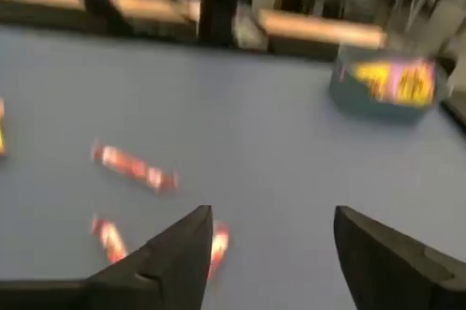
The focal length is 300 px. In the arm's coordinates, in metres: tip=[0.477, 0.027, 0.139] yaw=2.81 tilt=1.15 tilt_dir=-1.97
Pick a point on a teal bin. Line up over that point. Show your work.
Teal bin: pixel (349, 90)
Going straight down, the gripper lands: below the picture
Gap right in the picture ≈ 0.147 m
Gap up in the picture ≈ 0.297 m
Picture right, in the arm's axes = (cos(yaw), sin(yaw)) = (cos(2.81), sin(2.81)) = (-0.946, 0.326)
Picture up, in the arm's axes = (-sin(yaw), cos(yaw)) = (-0.326, -0.946)
Move = gap right × picture right + gap up × picture up = 0.147 × (-0.946, 0.326) + 0.297 × (-0.326, -0.946) = (-0.236, -0.233) m
New position = tip + move = (0.477, 0.027) + (-0.236, -0.233) = (0.241, -0.206) m
Distance to move = √((-0.236)² + (-0.233)²) = 0.332 m
Already lined up (within 0.02 m)? 0.332 ≥ 0.02, so no
